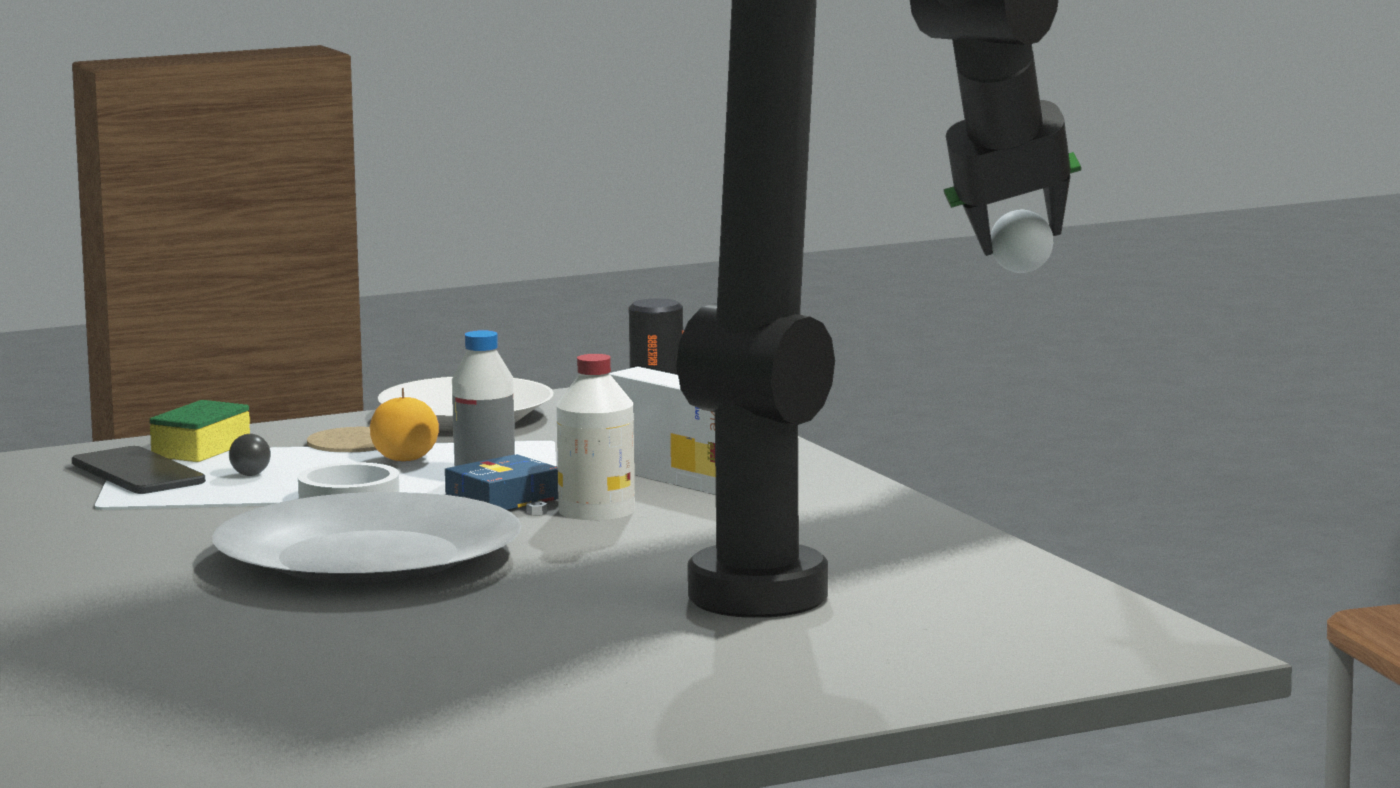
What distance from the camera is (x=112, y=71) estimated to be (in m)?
5.822

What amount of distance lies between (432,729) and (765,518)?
39.1cm

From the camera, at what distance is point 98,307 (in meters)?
5.957

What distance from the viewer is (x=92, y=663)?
2.629m

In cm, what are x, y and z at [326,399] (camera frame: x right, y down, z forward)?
(-67.4, 1.0, 610.7)

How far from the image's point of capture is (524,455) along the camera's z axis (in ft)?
10.671

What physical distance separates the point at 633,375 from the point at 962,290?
4.845 m

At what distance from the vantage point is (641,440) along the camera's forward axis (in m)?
3.167

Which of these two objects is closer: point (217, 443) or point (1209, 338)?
point (217, 443)

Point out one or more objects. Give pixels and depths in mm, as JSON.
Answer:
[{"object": "box", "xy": [504, 481], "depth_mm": 3046}, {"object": "ball", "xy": [249, 454], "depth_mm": 3167}]

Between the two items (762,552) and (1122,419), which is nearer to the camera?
(762,552)

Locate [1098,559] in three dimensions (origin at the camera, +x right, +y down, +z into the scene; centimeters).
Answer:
(67.0, 27.8, 568.9)

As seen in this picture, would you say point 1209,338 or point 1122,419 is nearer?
point 1122,419

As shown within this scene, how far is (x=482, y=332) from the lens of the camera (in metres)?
3.140

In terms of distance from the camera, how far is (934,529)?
9.783ft

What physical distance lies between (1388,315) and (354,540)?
502.9 cm

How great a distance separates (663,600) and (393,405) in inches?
21.03

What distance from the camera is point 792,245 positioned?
8.845 ft
